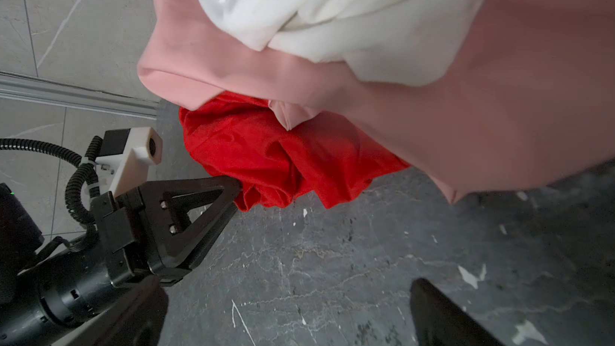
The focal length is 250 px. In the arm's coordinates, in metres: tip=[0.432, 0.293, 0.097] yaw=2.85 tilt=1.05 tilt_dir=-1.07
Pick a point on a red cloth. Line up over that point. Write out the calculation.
Red cloth: pixel (325, 158)
Where the gripper would land: (395, 255)
Gap right in the image ≈ -0.030 m
Gap up in the image ≈ 0.054 m
Image right, in the arm's axes = (cos(yaw), sin(yaw)) = (cos(2.85), sin(2.85)) = (-0.958, 0.287)
Image up, in the arm's axes = (-sin(yaw), cos(yaw)) = (-0.287, -0.958)
Move = gap right * image right + gap up * image up = -0.030 * (-0.958, 0.287) + 0.054 * (-0.287, -0.958) = (0.013, -0.060) m
New position = tip + move = (0.432, 0.293) + (0.013, -0.060) = (0.445, 0.233) m
Distance to move = sqrt(0.013^2 + (-0.060)^2) = 0.061 m
Lined up before the move (within 0.02 m)? 0.061 >= 0.02, so no
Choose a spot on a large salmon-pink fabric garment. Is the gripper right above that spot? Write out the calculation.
Large salmon-pink fabric garment: pixel (545, 100)
Where the gripper would land: (395, 255)
Gap right in the image ≈ 0.074 m
Gap up in the image ≈ 0.056 m
Image right, in the arm's axes = (cos(yaw), sin(yaw)) = (cos(2.85), sin(2.85)) = (-0.958, 0.287)
Image up, in the arm's axes = (-sin(yaw), cos(yaw)) = (-0.287, -0.958)
Move = gap right * image right + gap up * image up = 0.074 * (-0.958, 0.287) + 0.056 * (-0.287, -0.958) = (-0.087, -0.032) m
New position = tip + move = (0.432, 0.293) + (-0.087, -0.032) = (0.345, 0.261) m
Distance to move = sqrt((-0.087)^2 + (-0.032)^2) = 0.093 m
Lined up (within 0.02 m)? 0.093 >= 0.02, so no
